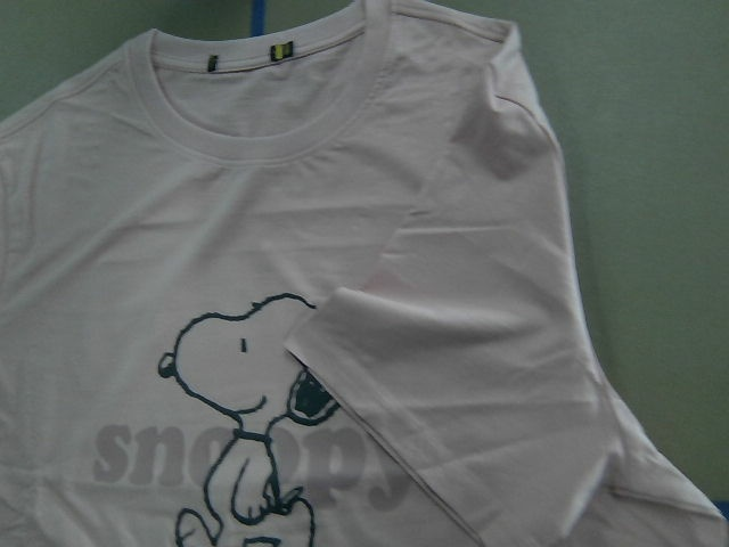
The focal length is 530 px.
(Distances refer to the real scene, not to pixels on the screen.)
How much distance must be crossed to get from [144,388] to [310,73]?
23.1 cm

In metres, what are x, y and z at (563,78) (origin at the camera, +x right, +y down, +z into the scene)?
(0.117, -0.115, 0.313)

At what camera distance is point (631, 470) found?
26.8 cm

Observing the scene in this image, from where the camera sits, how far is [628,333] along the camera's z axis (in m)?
0.282

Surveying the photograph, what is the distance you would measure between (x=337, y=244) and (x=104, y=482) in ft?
0.686

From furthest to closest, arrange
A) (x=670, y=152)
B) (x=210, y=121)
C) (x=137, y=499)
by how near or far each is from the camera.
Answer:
(x=210, y=121)
(x=137, y=499)
(x=670, y=152)

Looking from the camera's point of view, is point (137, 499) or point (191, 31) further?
point (191, 31)

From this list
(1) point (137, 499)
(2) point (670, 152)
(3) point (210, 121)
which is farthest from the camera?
(3) point (210, 121)

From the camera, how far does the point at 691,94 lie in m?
0.295

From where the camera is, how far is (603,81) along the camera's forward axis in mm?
307

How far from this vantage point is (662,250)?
28.5 cm

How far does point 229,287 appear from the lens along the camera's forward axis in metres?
0.335

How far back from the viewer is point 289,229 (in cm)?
33.3

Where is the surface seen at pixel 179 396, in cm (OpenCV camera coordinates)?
(-11.7, 7.8, 32.9)

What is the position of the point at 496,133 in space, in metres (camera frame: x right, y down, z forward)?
(0.078, -0.083, 0.315)

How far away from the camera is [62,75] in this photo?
1.299ft

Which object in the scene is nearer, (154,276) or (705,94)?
(705,94)

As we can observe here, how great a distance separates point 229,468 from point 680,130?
0.324 meters

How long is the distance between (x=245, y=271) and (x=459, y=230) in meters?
0.136

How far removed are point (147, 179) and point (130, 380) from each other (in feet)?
0.443

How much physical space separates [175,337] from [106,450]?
3.28 inches

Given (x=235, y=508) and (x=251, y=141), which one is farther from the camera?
(x=251, y=141)

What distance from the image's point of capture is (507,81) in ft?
1.047
